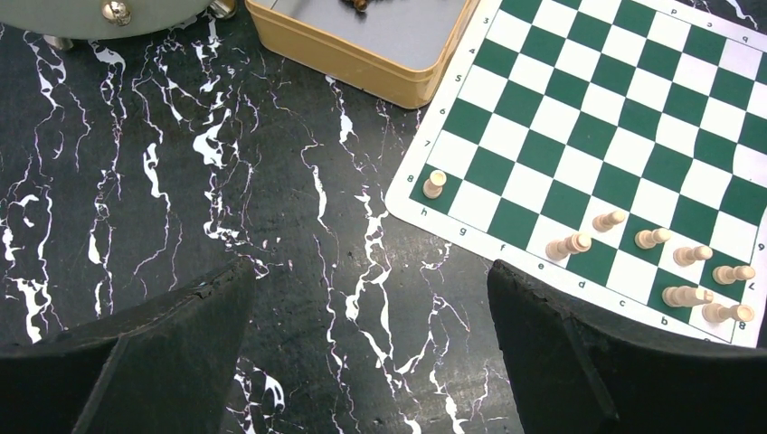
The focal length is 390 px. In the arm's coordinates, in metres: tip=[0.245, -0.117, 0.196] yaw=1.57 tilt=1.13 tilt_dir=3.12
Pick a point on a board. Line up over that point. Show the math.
Board: pixel (595, 117)
Where the gripper would land: (365, 296)
Error right in the picture ≈ 0.217 m
Error up in the picture ≈ 0.165 m
Picture right, in the arm's axes = (cos(yaw), sin(yaw)) = (cos(1.57), sin(1.57)) = (0.001, 1.000)
Picture up, in the arm's axes = (-sin(yaw), cos(yaw)) = (-1.000, 0.001)
Move = error right * picture right + error up * picture up = 0.217 * (0.001, 1.000) + 0.165 * (-1.000, 0.001) = (-0.165, 0.217) m
Goal = tip + move = (0.245, -0.117) + (-0.165, 0.217) = (0.080, 0.100) m
Length of the move = sqrt((-0.165)^2 + 0.217^2) = 0.273 m
Lined up before the move (within 0.02 m)? 0.273 >= 0.02, so no
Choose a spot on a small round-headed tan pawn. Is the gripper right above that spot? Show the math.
Small round-headed tan pawn: pixel (605, 221)
Where the gripper would land: (365, 296)
Error right in the picture ≈ 0.209 m
Error up in the picture ≈ 0.063 m
Picture right, in the arm's axes = (cos(yaw), sin(yaw)) = (cos(1.57), sin(1.57)) = (0.001, 1.000)
Picture up, in the arm's axes = (-sin(yaw), cos(yaw)) = (-1.000, 0.001)
Move = error right * picture right + error up * picture up = 0.209 * (0.001, 1.000) + 0.063 * (-1.000, 0.001) = (-0.063, 0.209) m
Goal = tip + move = (0.245, -0.117) + (-0.063, 0.209) = (0.182, 0.092) m
Length of the move = sqrt((-0.063)^2 + 0.209^2) = 0.218 m
Lined up (within 0.02 m)? 0.218 >= 0.02, so no
